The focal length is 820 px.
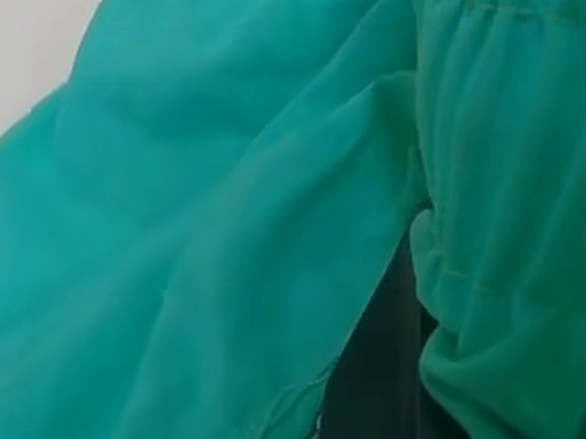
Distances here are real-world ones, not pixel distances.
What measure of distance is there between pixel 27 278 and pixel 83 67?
0.041 metres

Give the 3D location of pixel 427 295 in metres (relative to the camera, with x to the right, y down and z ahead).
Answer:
(0.010, 0.006, 0.063)

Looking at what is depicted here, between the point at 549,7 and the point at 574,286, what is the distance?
2.0 centimetres

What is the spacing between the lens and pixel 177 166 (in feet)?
0.496

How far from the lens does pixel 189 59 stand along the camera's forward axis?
0.151 meters

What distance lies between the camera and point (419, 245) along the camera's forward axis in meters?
0.064

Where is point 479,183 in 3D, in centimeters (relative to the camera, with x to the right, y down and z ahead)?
(1.3, -0.3, 5.7)

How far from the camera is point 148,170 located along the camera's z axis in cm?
15.3

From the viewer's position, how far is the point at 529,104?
0.054 metres

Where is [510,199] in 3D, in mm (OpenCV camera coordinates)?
(15, -1, 56)

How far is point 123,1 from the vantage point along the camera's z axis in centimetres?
16.8

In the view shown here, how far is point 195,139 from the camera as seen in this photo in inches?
5.93

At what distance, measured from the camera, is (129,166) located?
155 millimetres

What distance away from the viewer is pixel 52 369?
13.6cm
